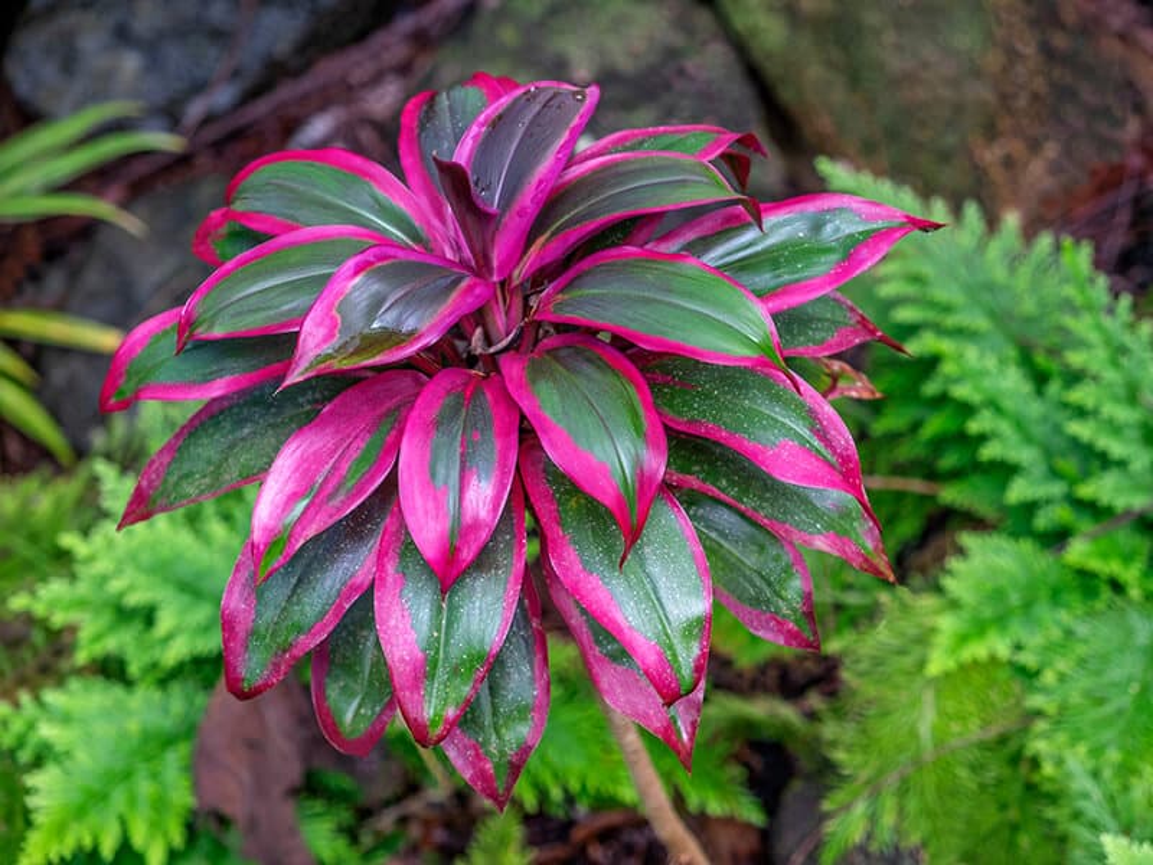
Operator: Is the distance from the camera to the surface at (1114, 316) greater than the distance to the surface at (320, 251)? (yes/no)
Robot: yes
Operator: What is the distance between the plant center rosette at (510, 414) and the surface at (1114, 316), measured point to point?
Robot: 61.2 cm
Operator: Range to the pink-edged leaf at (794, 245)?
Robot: 78.9 cm
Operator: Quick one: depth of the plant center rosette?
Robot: 75.3 cm
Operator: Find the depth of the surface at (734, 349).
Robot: 71.9 cm
